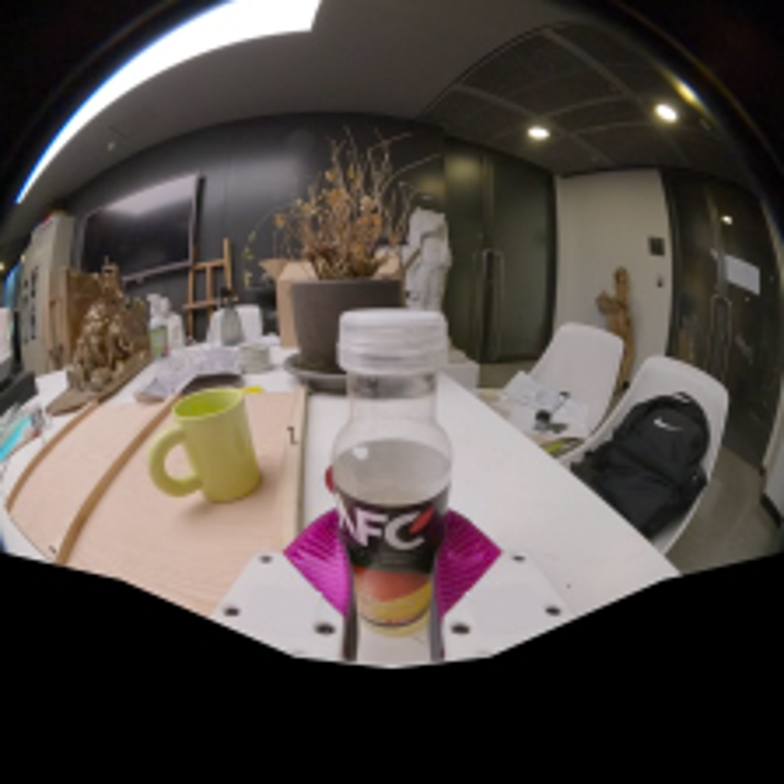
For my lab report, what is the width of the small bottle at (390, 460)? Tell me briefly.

Somewhere near 3.8 cm.

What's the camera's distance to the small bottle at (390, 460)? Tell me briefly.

It's about 9.1 cm away.

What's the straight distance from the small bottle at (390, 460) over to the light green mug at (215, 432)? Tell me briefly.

It comes to 21.7 cm.

